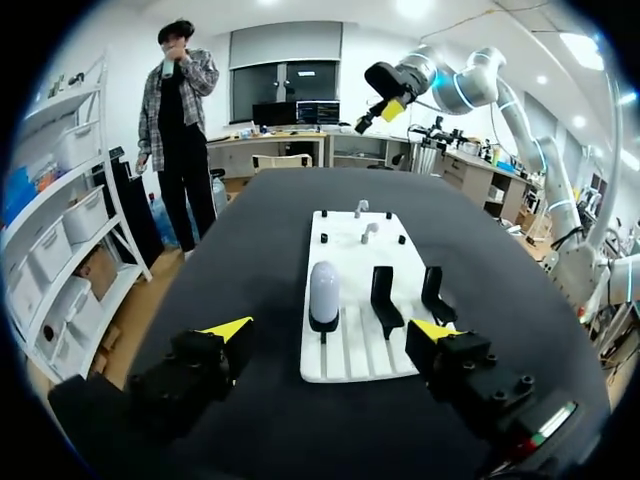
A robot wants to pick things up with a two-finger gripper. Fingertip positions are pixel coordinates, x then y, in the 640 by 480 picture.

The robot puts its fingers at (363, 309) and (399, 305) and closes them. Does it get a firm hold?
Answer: Yes

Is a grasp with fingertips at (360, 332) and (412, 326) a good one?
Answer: Yes

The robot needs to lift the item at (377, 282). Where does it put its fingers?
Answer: [[361, 310], [401, 307]]

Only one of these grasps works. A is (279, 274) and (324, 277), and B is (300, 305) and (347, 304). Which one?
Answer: B

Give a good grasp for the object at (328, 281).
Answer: [[298, 303], [349, 304]]

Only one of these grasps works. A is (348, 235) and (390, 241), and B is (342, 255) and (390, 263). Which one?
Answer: A

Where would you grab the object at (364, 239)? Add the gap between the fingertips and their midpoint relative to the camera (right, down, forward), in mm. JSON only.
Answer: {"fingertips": [[347, 235], [391, 241]], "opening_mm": 66, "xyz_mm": [59, -8, 307]}

